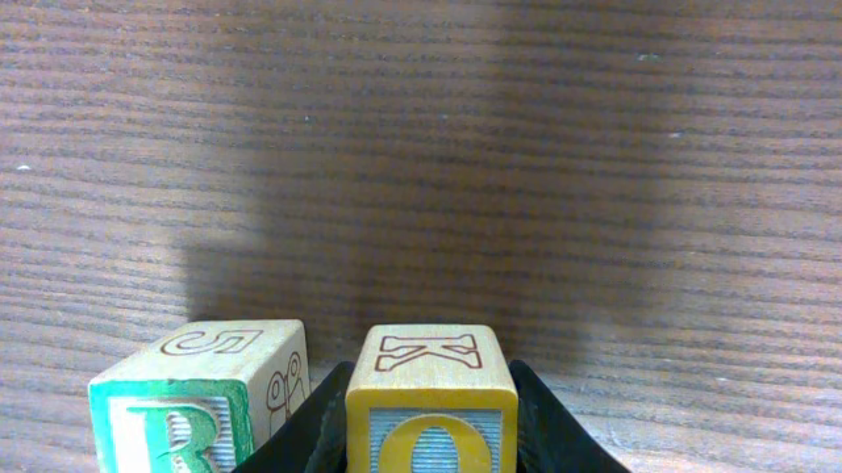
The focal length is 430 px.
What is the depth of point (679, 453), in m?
0.104
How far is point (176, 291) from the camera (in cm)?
10.4
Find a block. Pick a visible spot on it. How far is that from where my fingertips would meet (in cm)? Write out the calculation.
Where the fingertips would meet: pixel (419, 388), depth ≈ 9.5 cm
Block: pixel (430, 398), depth ≈ 6.9 cm
Forward = object depth - fingertip depth = 6.9 - 9.5 = -2.6 cm
Right of the fingertips ≈ 0.2 cm
Down from the fingertips ≈ -0.7 cm
Total distance = √(forward² + right² + down²) = √((-2.6)² + 0.2² + (-0.7)²) = 2.7 cm
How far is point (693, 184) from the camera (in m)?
0.094
